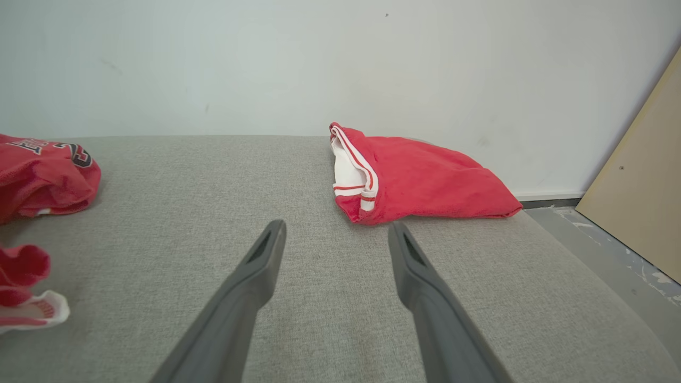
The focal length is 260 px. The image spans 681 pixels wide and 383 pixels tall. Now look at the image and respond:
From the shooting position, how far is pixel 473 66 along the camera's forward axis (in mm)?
619

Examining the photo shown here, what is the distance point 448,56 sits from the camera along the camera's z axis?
23.41 inches

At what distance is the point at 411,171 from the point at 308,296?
180 millimetres

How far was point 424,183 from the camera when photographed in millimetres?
279

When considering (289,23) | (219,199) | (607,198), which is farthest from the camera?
(607,198)

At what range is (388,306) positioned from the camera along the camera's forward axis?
0.187 meters

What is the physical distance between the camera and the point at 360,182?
27.2 centimetres

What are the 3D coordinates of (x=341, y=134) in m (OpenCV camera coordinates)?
(0.005, -0.094, 0.325)

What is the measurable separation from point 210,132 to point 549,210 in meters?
1.185

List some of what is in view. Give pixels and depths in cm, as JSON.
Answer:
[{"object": "garment", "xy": [42, 176], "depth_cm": 19.9}]

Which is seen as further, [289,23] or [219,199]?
[289,23]

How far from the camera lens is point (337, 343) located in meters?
0.165

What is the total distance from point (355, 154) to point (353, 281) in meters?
0.158

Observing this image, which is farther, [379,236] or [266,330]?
[379,236]

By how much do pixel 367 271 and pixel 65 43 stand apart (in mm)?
684

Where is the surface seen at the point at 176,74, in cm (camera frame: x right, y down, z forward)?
(-32.4, -27.4, 52.2)

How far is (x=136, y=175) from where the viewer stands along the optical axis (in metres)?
0.280

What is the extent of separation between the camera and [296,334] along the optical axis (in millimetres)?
167
